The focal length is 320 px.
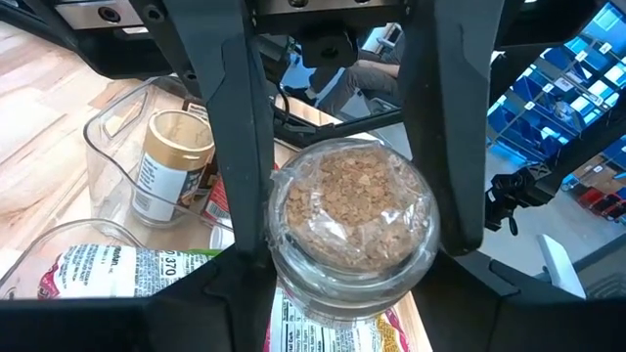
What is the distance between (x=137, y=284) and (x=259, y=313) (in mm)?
121

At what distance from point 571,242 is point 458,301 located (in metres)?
4.026

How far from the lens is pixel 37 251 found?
6.66 inches

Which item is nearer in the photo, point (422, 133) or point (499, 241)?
point (422, 133)

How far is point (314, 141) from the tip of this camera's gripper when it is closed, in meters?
0.482

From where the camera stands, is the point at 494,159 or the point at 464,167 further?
the point at 494,159

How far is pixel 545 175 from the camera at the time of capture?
63.0cm

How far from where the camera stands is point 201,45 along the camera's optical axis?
0.075 m

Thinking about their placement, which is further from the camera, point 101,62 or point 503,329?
point 101,62

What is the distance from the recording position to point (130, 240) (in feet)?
1.020

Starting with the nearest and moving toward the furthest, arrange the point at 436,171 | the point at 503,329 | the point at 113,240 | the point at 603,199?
the point at 503,329, the point at 436,171, the point at 113,240, the point at 603,199

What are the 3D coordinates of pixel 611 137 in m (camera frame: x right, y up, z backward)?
(0.544, 0.077, -0.575)

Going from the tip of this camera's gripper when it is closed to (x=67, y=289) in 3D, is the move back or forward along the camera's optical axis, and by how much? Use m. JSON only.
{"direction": "forward", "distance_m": 0.036}

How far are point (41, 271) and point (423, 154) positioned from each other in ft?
0.634

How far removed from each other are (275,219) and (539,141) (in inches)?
182.88

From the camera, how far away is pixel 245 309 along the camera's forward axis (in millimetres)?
64

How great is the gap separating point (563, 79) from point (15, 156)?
14.876 ft

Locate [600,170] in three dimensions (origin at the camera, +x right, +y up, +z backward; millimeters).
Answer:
(3501, 109, -3848)

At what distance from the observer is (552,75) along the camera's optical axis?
138.28 inches

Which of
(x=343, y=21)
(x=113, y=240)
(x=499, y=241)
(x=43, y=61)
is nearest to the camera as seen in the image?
(x=343, y=21)

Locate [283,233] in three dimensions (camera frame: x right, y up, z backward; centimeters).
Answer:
(-0.7, -1.1, -6.7)

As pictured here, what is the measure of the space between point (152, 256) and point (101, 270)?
0.028m

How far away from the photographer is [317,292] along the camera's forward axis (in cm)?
6.8

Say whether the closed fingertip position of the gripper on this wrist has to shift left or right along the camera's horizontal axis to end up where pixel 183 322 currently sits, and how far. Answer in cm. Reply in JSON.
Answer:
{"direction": "left", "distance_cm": 2.7}

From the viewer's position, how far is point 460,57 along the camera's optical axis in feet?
0.245

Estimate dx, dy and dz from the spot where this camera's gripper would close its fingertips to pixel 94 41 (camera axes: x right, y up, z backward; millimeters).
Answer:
(-90, 69, -4)

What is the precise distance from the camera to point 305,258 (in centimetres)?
6.5
